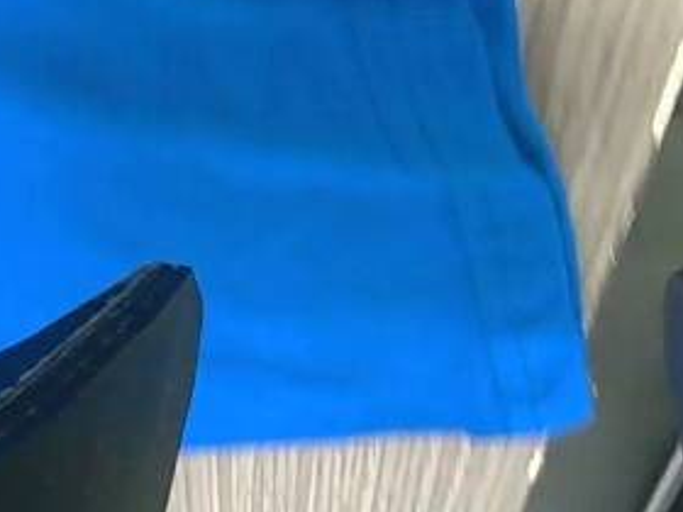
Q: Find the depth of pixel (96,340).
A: ~11.4 cm
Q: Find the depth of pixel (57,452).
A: ~9.9 cm
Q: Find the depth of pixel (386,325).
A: ~18.7 cm
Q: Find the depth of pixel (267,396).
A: ~20.7 cm
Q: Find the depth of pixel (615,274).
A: ~19.9 cm
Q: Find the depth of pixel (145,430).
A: ~12.7 cm
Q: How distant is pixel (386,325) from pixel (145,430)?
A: ~6.9 cm
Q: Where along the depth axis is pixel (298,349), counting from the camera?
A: ~19.5 cm
